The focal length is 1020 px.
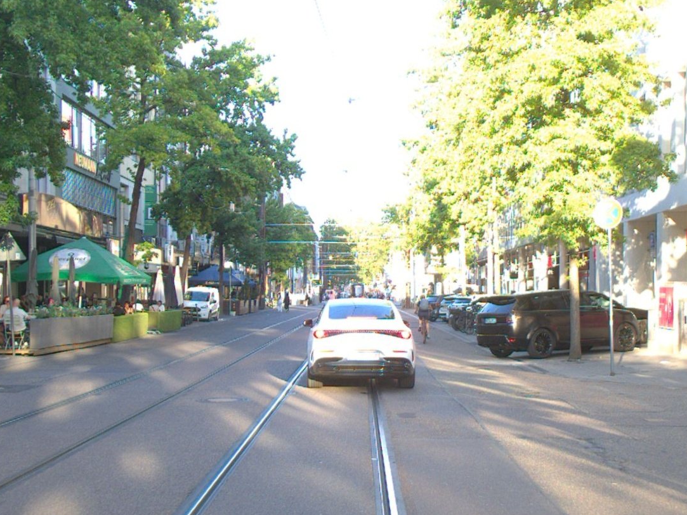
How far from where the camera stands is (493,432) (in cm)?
1180

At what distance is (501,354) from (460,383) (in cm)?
1020

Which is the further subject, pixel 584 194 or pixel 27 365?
pixel 584 194

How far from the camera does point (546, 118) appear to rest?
2593 cm

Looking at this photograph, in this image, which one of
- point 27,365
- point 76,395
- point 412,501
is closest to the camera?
point 412,501

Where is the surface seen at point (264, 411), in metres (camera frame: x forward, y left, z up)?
(13.94, 1.07, -2.01)

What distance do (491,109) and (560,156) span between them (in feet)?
8.08

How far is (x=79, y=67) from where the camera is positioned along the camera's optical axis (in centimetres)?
2500

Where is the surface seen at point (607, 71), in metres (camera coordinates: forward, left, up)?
(25.90, -6.69, 4.49)

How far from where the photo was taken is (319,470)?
912 cm

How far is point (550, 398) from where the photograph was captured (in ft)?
51.1

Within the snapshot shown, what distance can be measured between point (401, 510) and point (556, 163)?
19.2 metres

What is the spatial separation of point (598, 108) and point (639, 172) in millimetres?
2597

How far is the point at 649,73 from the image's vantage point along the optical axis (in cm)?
3156

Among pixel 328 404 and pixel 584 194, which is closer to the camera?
pixel 328 404

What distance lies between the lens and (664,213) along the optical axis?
2993 cm

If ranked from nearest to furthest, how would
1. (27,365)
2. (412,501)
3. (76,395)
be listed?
(412,501)
(76,395)
(27,365)

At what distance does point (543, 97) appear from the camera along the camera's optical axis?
2486 centimetres

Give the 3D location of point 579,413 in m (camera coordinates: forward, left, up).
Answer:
(13.57, -3.16, -1.99)

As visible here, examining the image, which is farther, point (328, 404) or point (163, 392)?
point (163, 392)

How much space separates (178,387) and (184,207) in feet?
121

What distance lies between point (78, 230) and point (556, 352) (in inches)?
851

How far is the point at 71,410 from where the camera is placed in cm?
1429
